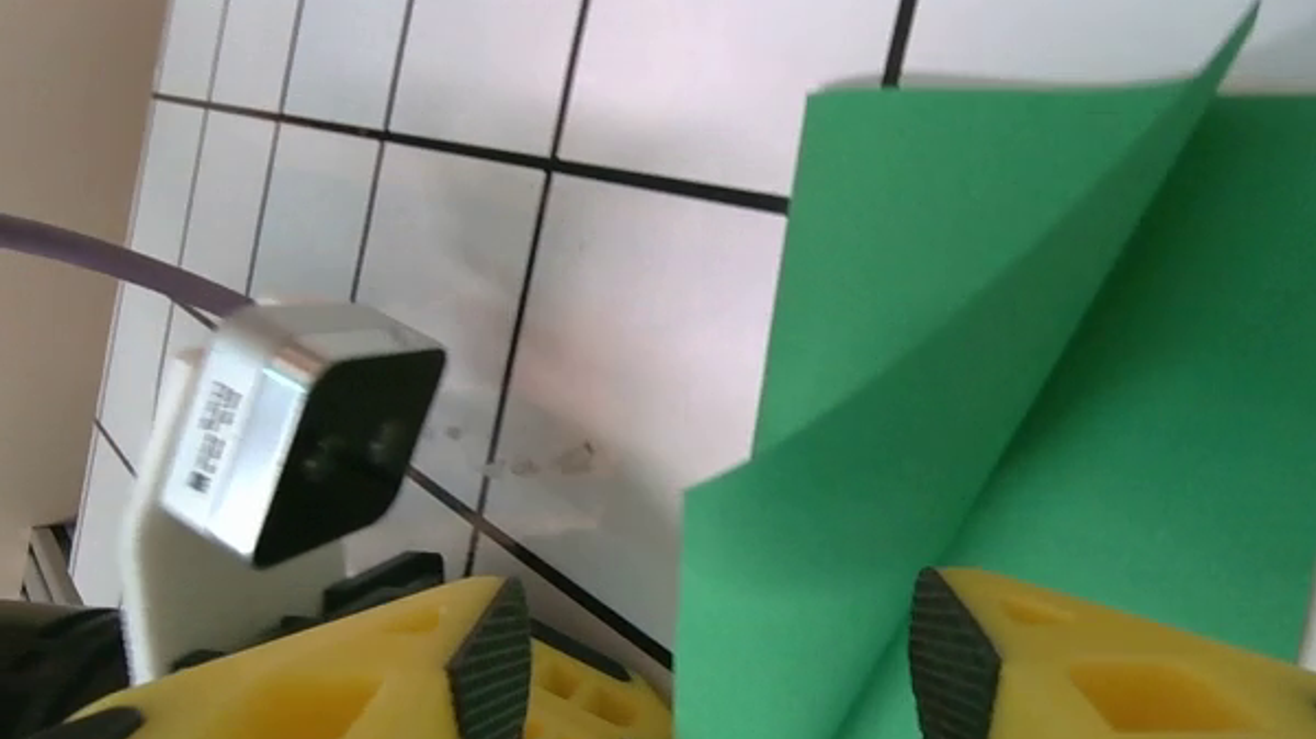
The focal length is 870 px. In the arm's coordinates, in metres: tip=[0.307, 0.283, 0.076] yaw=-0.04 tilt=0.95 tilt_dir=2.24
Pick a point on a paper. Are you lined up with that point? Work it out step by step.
Paper: pixel (1053, 356)
Spot straight below the gripper: (991, 567)
Gap right in the picture ~ 0.015 m
Gap up in the picture ~ 0.033 m
Picture right, in the arm's axes = (cos(yaw), sin(yaw)) = (cos(-0.04), sin(-0.04)) = (0.999, -0.040)
Picture up, in the arm's axes = (-sin(yaw), cos(yaw)) = (0.040, 0.999)
Move = gap right * picture right + gap up * picture up = 0.015 * (0.999, -0.040) + 0.033 * (0.040, 0.999) = (0.016, 0.032) m
Target = tip + move = (0.307, 0.283) + (0.016, 0.032) = (0.323, 0.315) m
Length of the move = sqrt(0.016**2 + 0.032**2) = 0.036 m
Lined up (within 0.02 m)? 0.036 >= 0.02, so no
